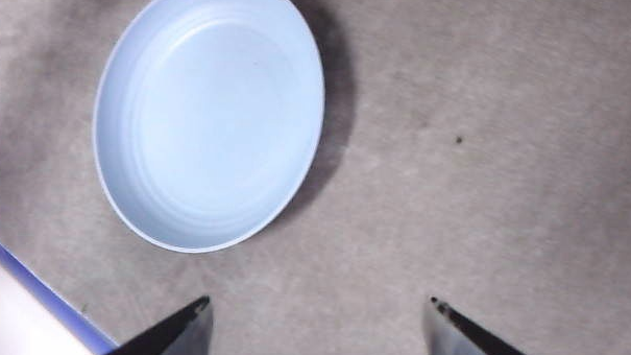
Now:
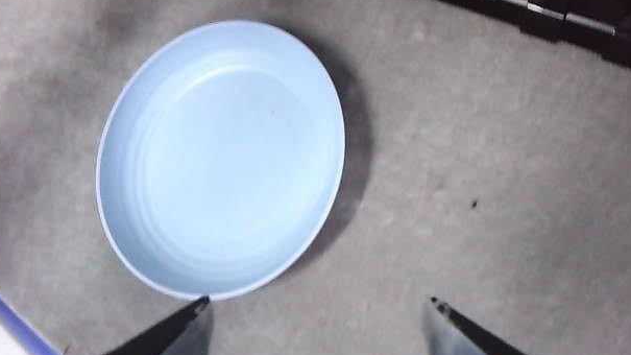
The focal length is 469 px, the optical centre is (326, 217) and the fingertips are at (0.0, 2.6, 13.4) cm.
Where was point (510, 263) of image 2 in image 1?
[498, 197]
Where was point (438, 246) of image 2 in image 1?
[425, 185]
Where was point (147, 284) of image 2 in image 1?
[149, 242]
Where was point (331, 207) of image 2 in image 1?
[313, 157]
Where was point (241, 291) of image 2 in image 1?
[235, 242]
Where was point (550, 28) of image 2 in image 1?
out of view
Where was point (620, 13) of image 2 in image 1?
out of view
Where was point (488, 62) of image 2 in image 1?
out of view
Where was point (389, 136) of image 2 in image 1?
[371, 77]
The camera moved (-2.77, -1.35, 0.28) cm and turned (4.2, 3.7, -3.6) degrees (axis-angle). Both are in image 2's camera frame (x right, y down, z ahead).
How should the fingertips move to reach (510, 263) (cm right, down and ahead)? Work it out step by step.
Same point in image 1: (498, 197)
Lens distortion: small
Without the rotation = (498, 197) rotated by (-4.2, -3.7, 3.6) degrees = (464, 241)
Parallax in x = 464 - 510 = -46 px
Pixels from centre = 464 - 326 = 138 px
Depth = (focal length · move right - pixels from centre · move ahead) / parallax = (469 · (-2.77) - 138 · 0.28) / (-46) = (-1299.13 - 38.64) / (-46) = -1337.77 / (-46) = 29.1 cm
Right of the camera = (x - centre x) · depth / focal length = (510 - 326) · 29.1 / 469 = 11.4 cm
Down from the camera = (y - centre y) · depth / focal length = (263 - 217) · 29.1 / 469 = 2.9 cm
From the fingertips = (right, down, depth) - fingertips = (11.4, 2.9, 29.1) - (0.0, 2.6, 13.4) = (11.4, 0.3, 15.7) cm
Between the fingers? no
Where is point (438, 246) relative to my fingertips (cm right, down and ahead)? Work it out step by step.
Same point in image 1: (425, 185)
Lens distortion: small
Without the rotation = (425, 185) rotated by (-4.2, -3.7, 3.6) degrees = (394, 225)
Parallax in x = 394 - 438 = -44 px
Pixels from centre = 394 - 326 = 68 px
Depth = (focal length · move right - pixels from centre · move ahead) / parallax = (469 · (-2.77) - 68 · 0.28) / (-44) = (-1299.13 - 19.04) / (-44) = -1318.17 / (-44) = 30.0 cm
Right of the camera = (x - centre x) · depth / focal length = (438 - 326) · 30.0 / 469 = 7.2 cm
Down from the camera = (y - centre y) · depth / focal length = (246 - 217) · 30.0 / 469 = 1.9 cm
From the fingertips = (right, down, depth) - fingertips = (7.2, 1.9, 30.0) - (0.0, 2.6, 13.4) = (7.2, -0.7, 16.6) cm
Between the fingers? no
